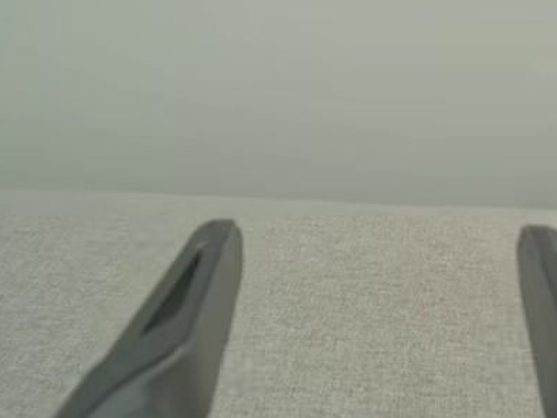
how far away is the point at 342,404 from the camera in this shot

About 294mm.

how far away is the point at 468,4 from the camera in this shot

About 567mm.

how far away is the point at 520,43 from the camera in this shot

About 569mm.

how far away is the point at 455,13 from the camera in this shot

About 574mm.

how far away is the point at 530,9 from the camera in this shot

About 553mm.

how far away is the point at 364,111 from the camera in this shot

About 647mm.

